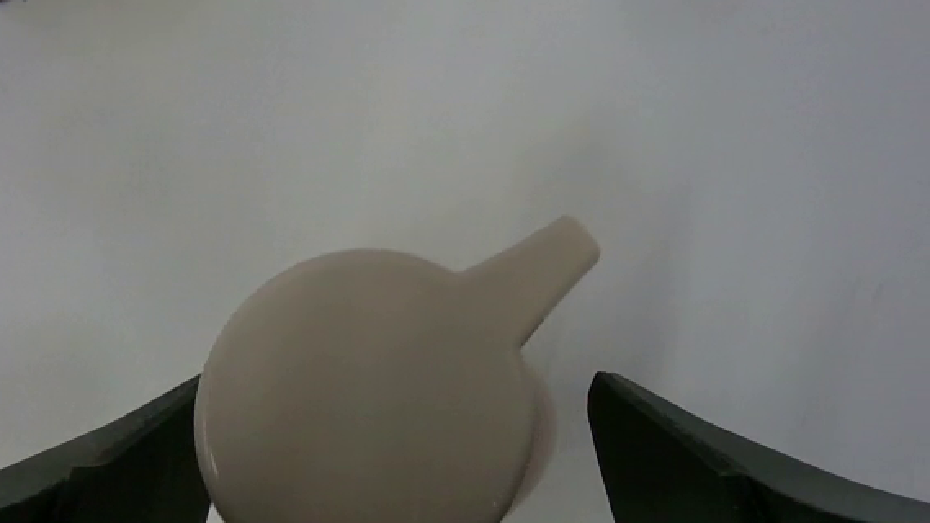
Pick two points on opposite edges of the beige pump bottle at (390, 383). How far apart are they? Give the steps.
True size ~ 4.6 cm
Edges: (226, 328), (534, 432)
Apparent size = sqrt((534 - 226)**2 + (432 - 328)**2) = 325 px
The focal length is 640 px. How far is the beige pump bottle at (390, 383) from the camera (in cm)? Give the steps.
Depth = focal length * true size / apparent size = 640 * 4.6 / 325 = 9.1 cm
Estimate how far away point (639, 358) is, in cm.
29.0
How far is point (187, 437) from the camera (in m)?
0.124
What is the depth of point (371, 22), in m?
0.346
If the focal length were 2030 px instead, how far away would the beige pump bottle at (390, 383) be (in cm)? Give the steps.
Depth = focal length * true size / apparent size = 2030 * 4.6 / 325 = 28.7 cm
